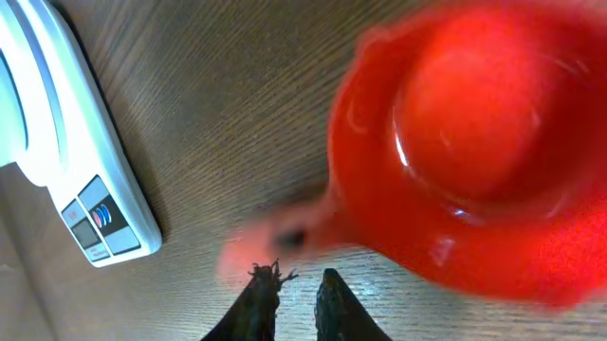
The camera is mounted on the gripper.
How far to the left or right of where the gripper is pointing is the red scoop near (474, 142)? right: 4.5 centimeters
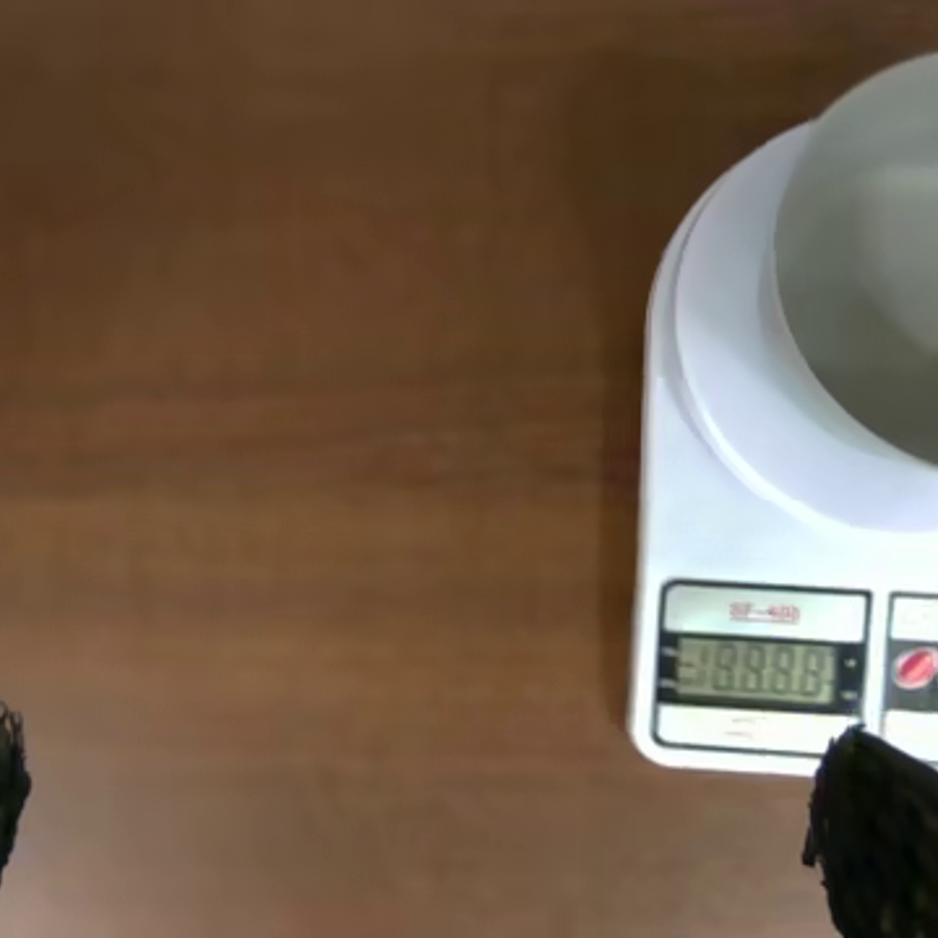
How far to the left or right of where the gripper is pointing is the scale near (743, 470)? right: 9.9 centimeters
